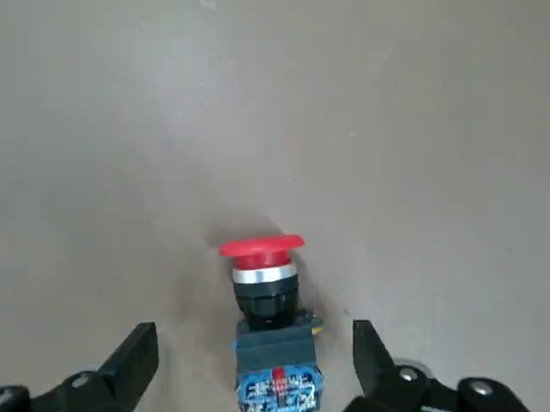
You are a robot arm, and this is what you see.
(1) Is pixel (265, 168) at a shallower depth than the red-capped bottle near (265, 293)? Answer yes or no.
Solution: no
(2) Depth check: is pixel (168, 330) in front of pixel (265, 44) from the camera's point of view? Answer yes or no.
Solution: yes
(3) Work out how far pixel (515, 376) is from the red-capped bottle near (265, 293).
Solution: 14.0 cm
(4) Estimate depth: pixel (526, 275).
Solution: 17.7 cm
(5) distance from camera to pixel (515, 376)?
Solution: 16.9 cm
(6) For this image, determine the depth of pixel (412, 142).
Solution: 18.1 cm
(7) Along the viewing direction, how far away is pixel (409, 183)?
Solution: 17.8 cm
